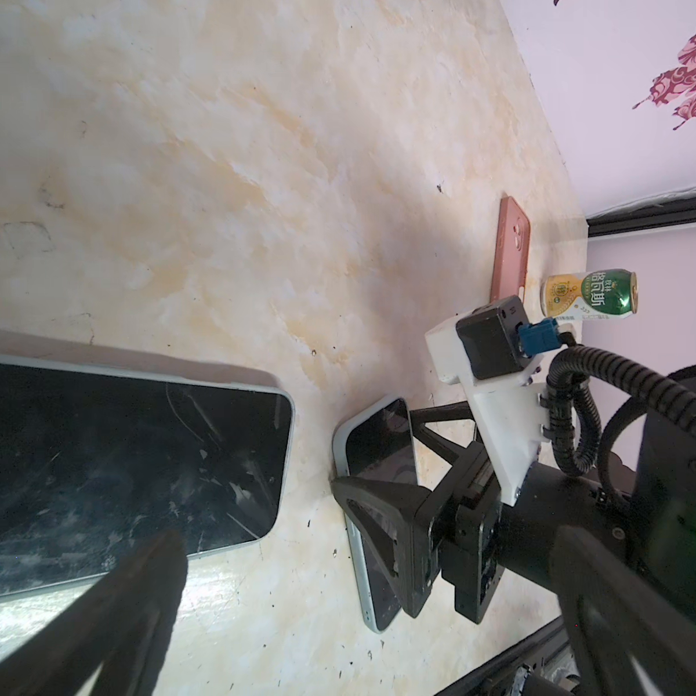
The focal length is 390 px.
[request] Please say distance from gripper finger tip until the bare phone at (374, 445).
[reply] about 0.176 m
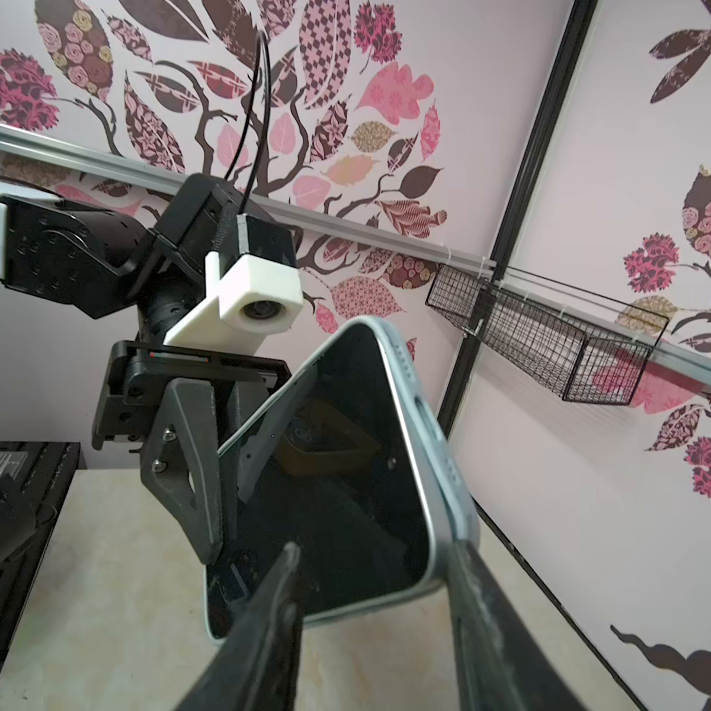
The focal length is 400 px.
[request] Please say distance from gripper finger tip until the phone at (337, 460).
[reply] about 0.033 m
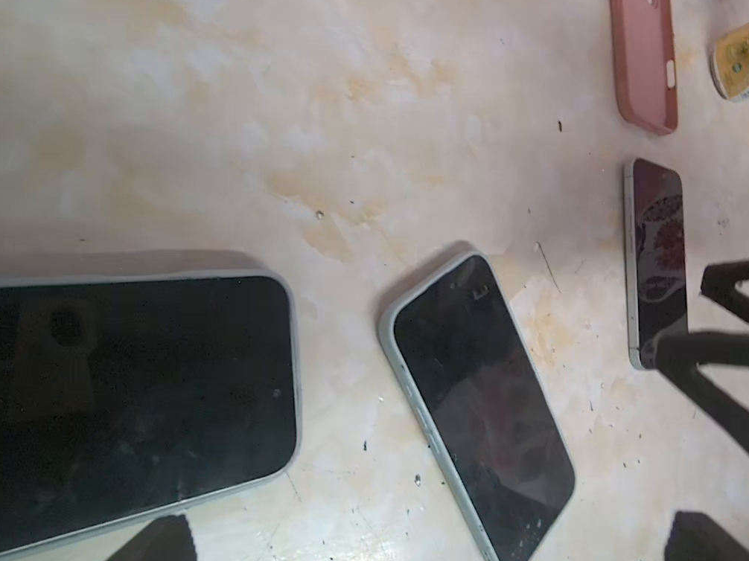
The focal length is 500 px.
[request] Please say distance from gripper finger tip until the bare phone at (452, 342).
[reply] about 0.152 m
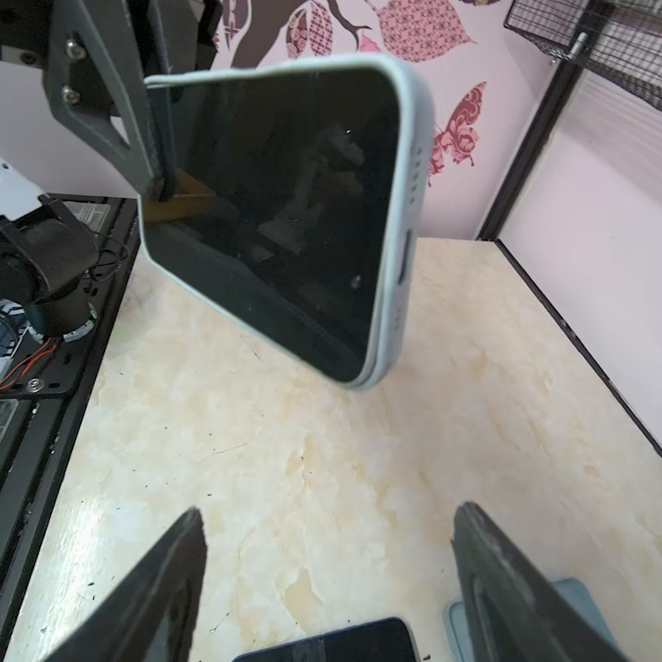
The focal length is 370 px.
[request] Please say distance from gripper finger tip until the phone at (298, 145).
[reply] about 0.093 m
